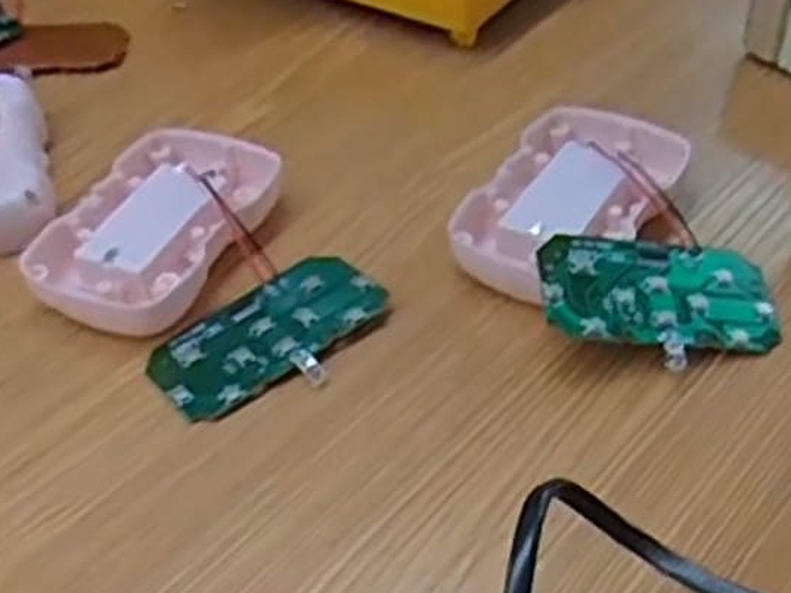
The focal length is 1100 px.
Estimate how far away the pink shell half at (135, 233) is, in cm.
36.2
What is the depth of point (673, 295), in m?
0.326
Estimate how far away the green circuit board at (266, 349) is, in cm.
33.4
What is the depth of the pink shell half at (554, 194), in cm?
36.1
